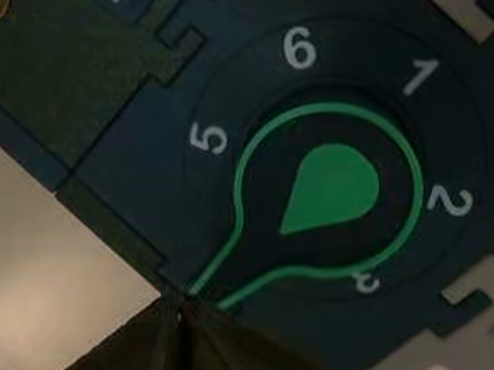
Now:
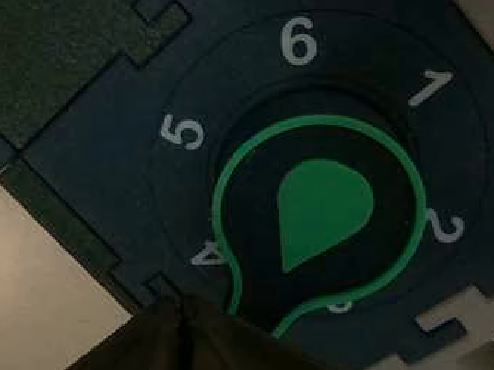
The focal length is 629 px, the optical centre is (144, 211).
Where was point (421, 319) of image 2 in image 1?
[446, 292]
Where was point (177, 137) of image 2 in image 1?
[204, 144]
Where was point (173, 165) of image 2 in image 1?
[202, 169]
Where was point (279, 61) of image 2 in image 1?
[285, 67]
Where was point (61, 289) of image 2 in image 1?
[125, 314]
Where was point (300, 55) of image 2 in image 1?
[302, 60]
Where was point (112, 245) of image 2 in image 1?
[157, 246]
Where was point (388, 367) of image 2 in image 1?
[421, 343]
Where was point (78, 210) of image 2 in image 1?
[125, 217]
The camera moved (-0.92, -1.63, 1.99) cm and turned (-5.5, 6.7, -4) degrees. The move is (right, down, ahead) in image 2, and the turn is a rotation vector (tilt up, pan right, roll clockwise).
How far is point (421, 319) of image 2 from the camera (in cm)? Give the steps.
Match in image 1: (446, 292)
Lens distortion: small
Without the rotation = (446, 292) rotated by (5.5, -6.7, 4) degrees = (354, 246)
Disparity in y = 246 - 319 = -73 px
Pixels from centre = 246 - 211 = 35 px
Depth = (focal length · move down - pixels from centre · move ahead) / disparity = (629 · (-1.63) - 35 · 1.99) / (-73) = (-1025.27 - 69.65) / (-73) = -1094.92 / (-73) = 15.0 cm
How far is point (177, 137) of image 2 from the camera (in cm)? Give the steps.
Match in image 1: (204, 144)
Lens distortion: small
Without the rotation = (204, 144) rotated by (5.5, -6.7, 4) degrees = (137, 84)
Disparity in y = 84 - 137 = -53 px
Pixels from centre = 84 - 211 = -127 px
Depth = (focal length · move down - pixels from centre · move ahead) / disparity = (629 · (-1.63) - (-127) · 1.99) / (-53) = (-1025.27 - (-252.73)) / (-53) = -772.54 / (-53) = 14.6 cm
